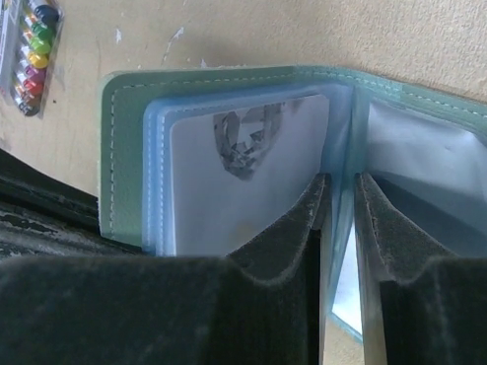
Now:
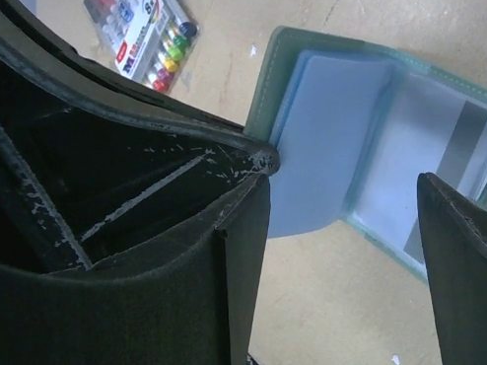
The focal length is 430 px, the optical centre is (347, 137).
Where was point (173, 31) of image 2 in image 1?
[30, 17]
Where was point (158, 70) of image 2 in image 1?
[25, 67]
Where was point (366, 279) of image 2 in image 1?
hidden
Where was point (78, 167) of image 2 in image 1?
out of view
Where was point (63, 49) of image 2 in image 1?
moved
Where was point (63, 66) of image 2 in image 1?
moved
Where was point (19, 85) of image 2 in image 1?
moved
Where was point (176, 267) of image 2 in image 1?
on the gripper
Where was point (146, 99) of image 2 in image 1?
moved
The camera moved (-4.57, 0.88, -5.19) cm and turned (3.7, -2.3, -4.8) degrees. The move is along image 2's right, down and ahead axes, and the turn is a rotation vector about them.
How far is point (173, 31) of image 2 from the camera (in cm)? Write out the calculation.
In image 1: (30, 17)
Lens distortion: small
Corrected for the turn = (30, 17) rotated by (-3.7, 2.3, 4.8) degrees = (70, 25)
Disparity in x = 70 - 173 = -103 px
Pixels from centre = 70 - 347 = -277 px
Depth = (focal length * move right - pixels from centre * move ahead) / disparity = (430 * (-4.57) - (-277) * (-5.19)) / (-103) = (-1965.1 - 1437.63) / (-103) = -3402.73 / (-103) = 33.0 cm
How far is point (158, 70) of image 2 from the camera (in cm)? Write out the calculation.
In image 1: (25, 67)
Lens distortion: small
Corrected for the turn = (25, 67) rotated by (-3.7, 2.3, 4.8) degrees = (60, 72)
Disparity in x = 60 - 158 = -98 px
Pixels from centre = 60 - 347 = -287 px
Depth = (focal length * move right - pixels from centre * move ahead) / disparity = (430 * (-4.57) - (-287) * (-5.19)) / (-98) = (-1965.1 - 1489.53) / (-98) = -3454.63 / (-98) = 35.3 cm
